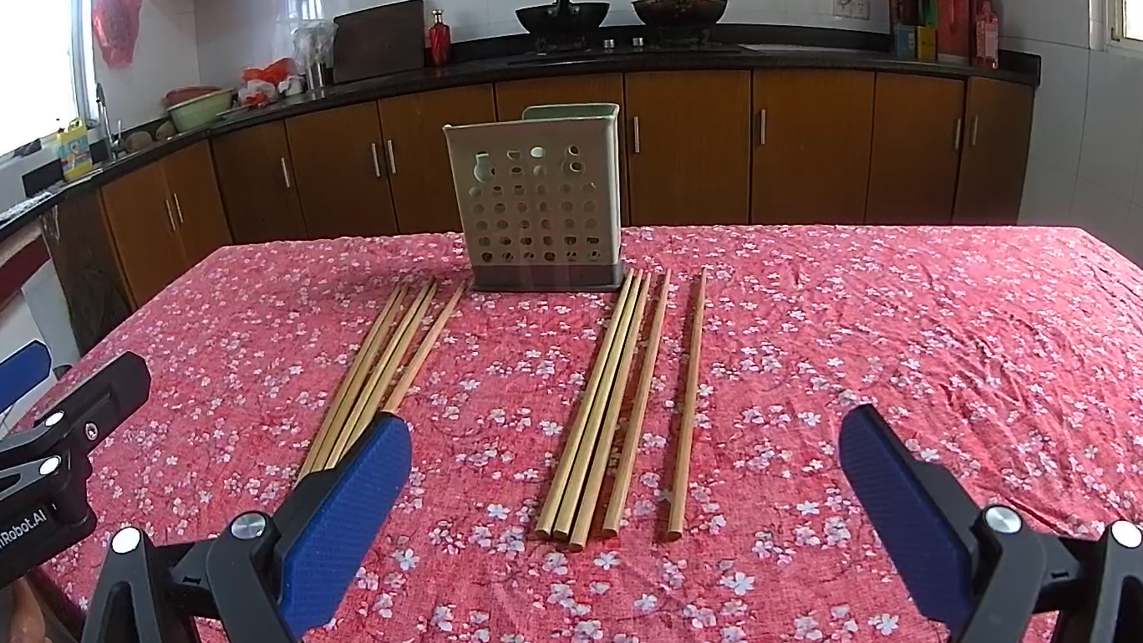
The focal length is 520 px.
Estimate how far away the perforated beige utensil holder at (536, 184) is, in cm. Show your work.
Physical span ≈ 12.6 cm
Opposite edges: (457, 201), (618, 196)
Apparent span = √((618 − 457)² + (201 − 196)²) = 161 px
Depth = focal length × physical span / apparent span = 520 × 12.6 / 161 = 40.7 cm
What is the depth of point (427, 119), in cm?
139.2
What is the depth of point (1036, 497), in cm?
18.1
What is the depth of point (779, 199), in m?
1.543
